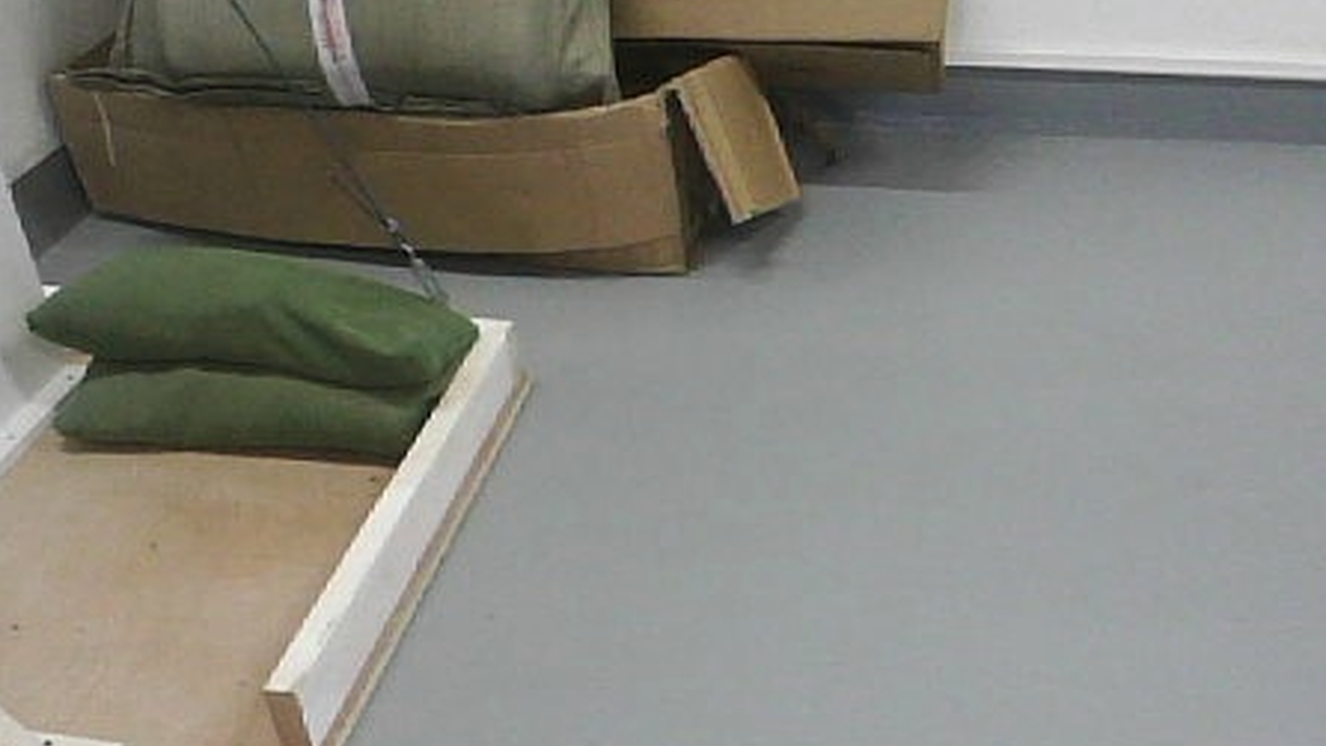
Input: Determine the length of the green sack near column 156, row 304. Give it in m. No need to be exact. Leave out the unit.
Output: 0.5
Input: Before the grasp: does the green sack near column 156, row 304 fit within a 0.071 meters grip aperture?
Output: No
